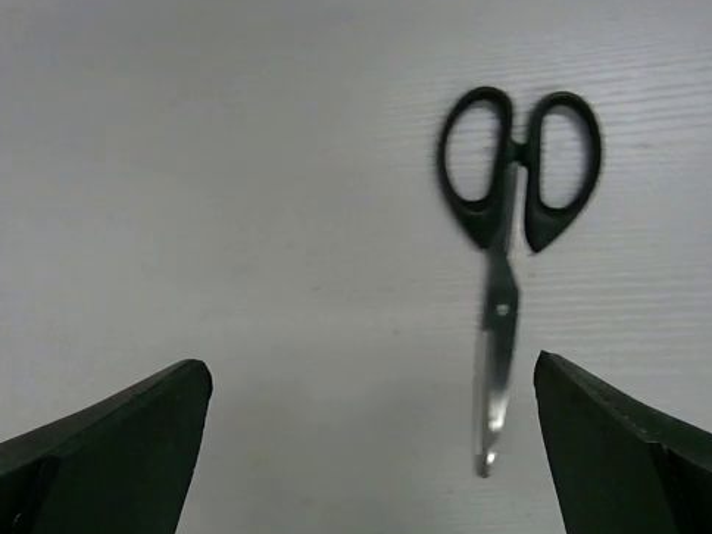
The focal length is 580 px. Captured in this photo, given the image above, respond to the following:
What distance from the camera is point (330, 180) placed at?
246mm

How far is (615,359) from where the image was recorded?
231 millimetres

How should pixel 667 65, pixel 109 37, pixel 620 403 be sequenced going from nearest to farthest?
1. pixel 620 403
2. pixel 667 65
3. pixel 109 37

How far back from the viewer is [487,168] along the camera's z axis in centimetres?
23.6

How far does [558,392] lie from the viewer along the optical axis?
0.409 feet

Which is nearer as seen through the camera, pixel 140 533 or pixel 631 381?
pixel 140 533

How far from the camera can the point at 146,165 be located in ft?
0.843

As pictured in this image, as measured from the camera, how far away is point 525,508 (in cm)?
23.8

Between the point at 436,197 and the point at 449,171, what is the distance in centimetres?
1.2

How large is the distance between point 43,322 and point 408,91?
190 millimetres

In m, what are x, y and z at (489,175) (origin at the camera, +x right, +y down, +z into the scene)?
(0.054, -0.037, 0.236)

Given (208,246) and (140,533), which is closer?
(140,533)

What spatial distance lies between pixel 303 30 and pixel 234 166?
63 millimetres

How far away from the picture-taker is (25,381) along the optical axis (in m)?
0.268

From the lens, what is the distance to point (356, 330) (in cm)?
24.6

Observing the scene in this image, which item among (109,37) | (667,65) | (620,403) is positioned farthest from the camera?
(109,37)

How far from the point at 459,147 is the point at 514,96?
0.098ft

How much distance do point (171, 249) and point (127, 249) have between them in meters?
0.020

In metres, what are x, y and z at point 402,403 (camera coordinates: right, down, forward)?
(0.020, 0.058, 0.245)

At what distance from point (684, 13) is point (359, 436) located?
21.6 centimetres

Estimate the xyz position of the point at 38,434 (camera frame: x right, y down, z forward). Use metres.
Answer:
(-0.052, 0.027, 0.096)

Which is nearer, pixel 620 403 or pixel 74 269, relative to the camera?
pixel 620 403

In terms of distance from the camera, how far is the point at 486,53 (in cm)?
23.5
